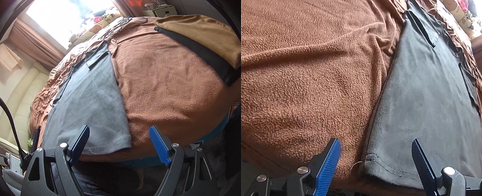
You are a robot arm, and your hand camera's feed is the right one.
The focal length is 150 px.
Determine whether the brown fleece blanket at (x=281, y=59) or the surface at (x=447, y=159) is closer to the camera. the brown fleece blanket at (x=281, y=59)
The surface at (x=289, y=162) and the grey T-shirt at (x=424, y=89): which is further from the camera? the grey T-shirt at (x=424, y=89)
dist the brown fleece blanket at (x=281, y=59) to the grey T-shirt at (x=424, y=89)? 21.9 centimetres
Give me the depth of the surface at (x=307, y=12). 15.2 centimetres
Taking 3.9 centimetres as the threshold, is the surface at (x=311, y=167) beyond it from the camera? yes
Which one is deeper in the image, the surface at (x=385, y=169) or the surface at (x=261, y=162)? the surface at (x=385, y=169)
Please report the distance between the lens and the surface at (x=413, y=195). 14.4 centimetres
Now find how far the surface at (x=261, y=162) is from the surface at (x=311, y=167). 5.2 centimetres
